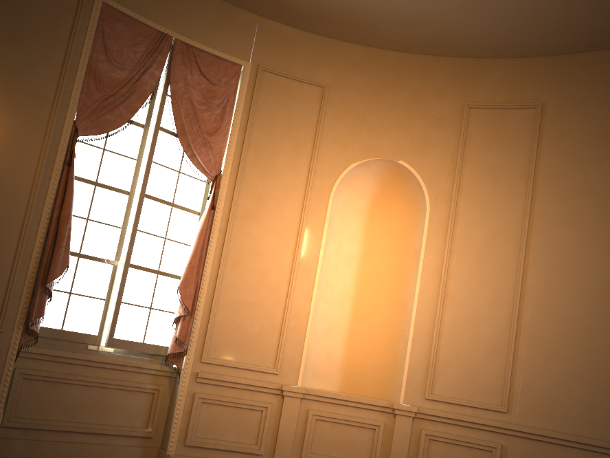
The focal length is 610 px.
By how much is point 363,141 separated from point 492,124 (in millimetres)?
1227

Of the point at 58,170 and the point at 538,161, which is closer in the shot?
the point at 58,170

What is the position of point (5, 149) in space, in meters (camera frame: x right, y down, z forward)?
(-2.18, -0.57, 4.62)

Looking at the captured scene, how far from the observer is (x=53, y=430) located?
16.1 feet

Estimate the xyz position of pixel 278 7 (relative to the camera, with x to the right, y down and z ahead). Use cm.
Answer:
(-24, -203, 581)

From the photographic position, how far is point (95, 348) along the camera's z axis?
16.8 ft

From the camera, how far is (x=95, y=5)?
517 cm

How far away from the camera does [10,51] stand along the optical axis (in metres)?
4.66

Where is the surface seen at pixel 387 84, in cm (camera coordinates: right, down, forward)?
(81, -141, 606)

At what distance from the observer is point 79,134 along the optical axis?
5.03 metres

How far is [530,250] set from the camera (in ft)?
17.3

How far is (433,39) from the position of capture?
5809 mm

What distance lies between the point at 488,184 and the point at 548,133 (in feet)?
2.29

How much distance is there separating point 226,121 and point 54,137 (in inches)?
58.8

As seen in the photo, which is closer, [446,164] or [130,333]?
[130,333]

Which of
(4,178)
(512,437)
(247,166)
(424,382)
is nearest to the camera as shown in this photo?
(4,178)

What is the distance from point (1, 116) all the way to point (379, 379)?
3.86 metres

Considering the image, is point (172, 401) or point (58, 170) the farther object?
point (172, 401)

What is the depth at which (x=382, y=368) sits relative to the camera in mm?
5776

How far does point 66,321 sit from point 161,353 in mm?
838

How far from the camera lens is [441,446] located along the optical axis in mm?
5127

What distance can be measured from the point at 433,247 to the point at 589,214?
136 cm

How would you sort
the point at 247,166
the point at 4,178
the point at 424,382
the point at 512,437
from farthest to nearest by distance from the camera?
the point at 247,166 → the point at 424,382 → the point at 512,437 → the point at 4,178
